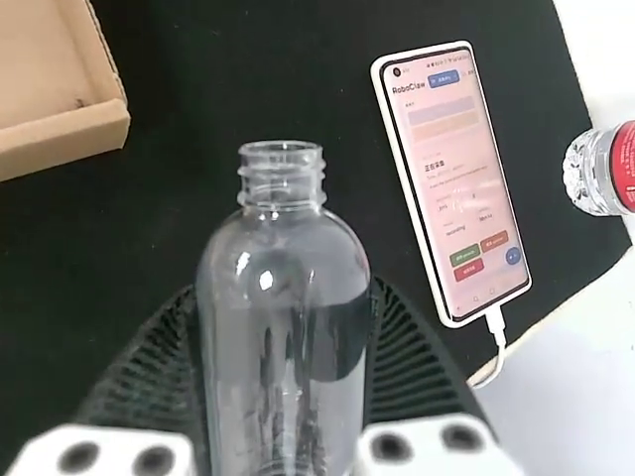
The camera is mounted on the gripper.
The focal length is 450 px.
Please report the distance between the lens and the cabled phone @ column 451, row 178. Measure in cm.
About 26.8 cm from the camera.
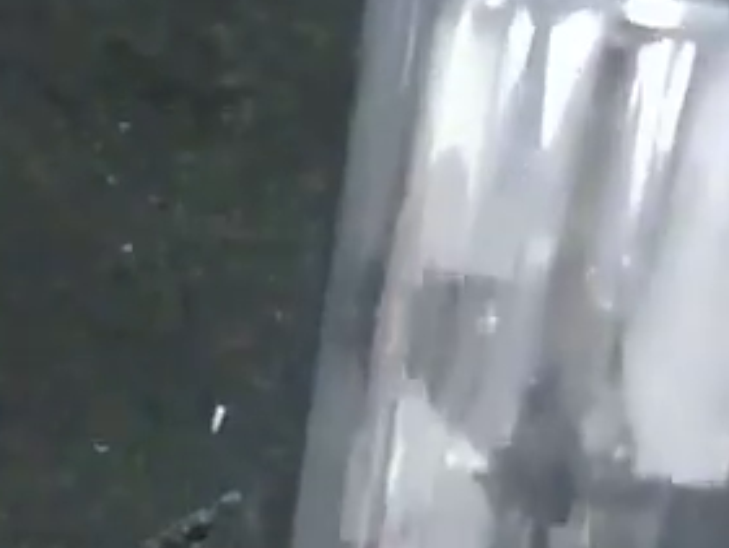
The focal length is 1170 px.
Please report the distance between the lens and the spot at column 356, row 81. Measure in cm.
About 11.6 cm from the camera.
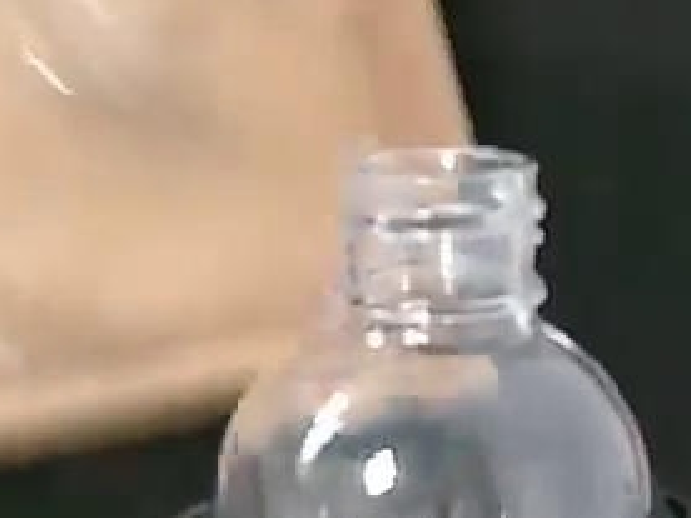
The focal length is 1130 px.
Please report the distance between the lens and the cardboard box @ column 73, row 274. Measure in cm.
About 27.4 cm from the camera.
